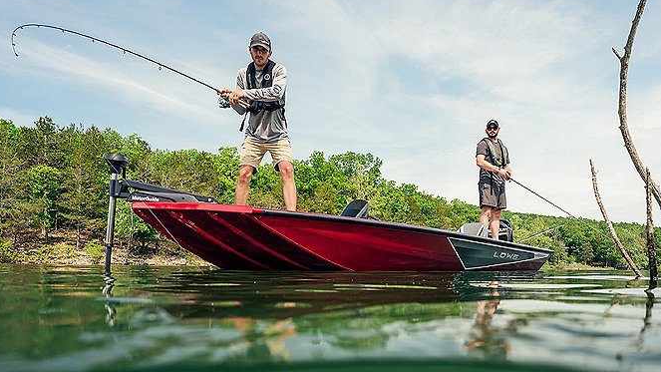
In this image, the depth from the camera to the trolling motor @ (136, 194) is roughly 16 feet.
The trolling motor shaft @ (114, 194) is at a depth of 15 feet.
